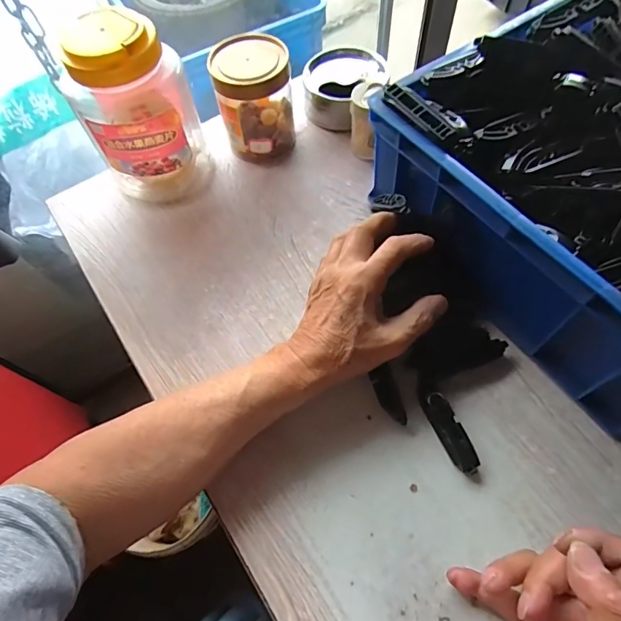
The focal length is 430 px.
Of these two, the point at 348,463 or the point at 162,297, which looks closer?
the point at 348,463

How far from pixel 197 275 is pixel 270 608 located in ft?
1.005

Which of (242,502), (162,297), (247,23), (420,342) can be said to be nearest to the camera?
(242,502)

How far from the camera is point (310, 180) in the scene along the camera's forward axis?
1.674 feet

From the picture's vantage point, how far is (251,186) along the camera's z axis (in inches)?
19.99

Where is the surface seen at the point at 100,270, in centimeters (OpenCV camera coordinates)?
(-22.4, -4.3, 45.7)

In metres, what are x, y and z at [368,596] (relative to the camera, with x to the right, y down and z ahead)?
(0.042, 0.208, 0.311)

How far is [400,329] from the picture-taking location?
13.25 inches

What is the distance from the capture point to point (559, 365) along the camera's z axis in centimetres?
36.6

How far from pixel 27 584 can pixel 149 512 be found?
83mm

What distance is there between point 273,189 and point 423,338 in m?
0.251

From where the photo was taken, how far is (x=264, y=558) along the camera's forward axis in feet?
1.072

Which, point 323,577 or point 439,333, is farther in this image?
point 439,333

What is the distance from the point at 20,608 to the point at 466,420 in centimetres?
32.3

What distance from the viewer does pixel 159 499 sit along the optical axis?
0.995ft

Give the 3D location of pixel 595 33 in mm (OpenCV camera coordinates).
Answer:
(250, -243, 375)

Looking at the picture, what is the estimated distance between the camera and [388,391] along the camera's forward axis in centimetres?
37.4

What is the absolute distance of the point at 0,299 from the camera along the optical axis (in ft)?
2.641

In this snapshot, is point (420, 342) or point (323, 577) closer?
point (323, 577)

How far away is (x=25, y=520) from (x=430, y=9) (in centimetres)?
94.9

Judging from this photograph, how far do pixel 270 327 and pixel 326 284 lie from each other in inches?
3.55

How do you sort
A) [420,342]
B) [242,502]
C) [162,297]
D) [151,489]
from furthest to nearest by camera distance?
[162,297] > [420,342] > [242,502] > [151,489]

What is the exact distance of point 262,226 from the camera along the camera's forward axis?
18.66 inches
